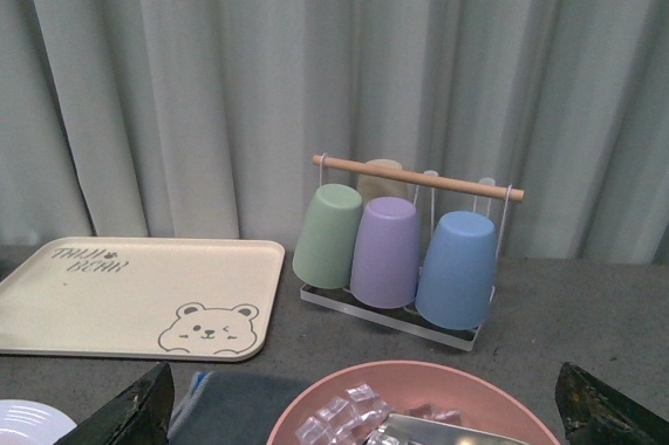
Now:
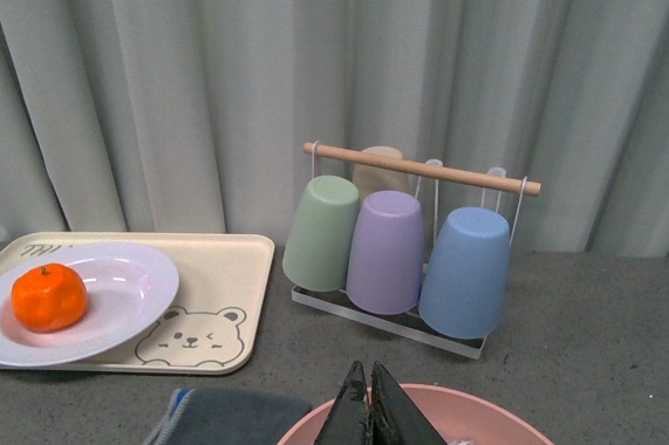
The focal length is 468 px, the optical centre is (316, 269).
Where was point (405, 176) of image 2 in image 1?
[405, 185]
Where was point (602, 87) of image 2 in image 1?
[585, 106]
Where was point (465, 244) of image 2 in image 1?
[455, 243]
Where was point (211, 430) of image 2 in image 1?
[228, 407]
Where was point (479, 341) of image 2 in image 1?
[471, 333]
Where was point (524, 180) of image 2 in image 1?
[509, 188]
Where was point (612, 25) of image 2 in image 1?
[591, 51]
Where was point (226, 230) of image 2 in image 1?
[240, 235]
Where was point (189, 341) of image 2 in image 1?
[207, 333]
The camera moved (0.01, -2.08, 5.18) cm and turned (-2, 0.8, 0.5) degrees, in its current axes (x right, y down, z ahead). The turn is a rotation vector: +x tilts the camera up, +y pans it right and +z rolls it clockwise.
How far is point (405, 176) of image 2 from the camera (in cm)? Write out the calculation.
Same point in image 1: (405, 185)
Lens distortion: small
With the camera's turn undone = (405, 185) rotated by (2, -0.8, -0.5) degrees = (398, 168)
Shift in y = 168 − 176 = -8 px, too small to triangulate
Estimated depth ≈ 51.0 cm
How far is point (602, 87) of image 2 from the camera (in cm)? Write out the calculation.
Same point in image 1: (585, 106)
Lens distortion: small
With the camera's turn undone = (585, 106) rotated by (2, -0.8, -0.5) degrees = (578, 86)
Shift in x = 578 − 602 = -24 px
Pixels from centre = 578 − 316 = 262 px
Depth = (focal length × move right − pixels from centre × move ahead) ÷ shift = (468 × 0.01 − 262 × 5.18) ÷ (-24) = (4.68 − 1357.16) ÷ (-24) = -1352.48 ÷ (-24) = 56.4 cm
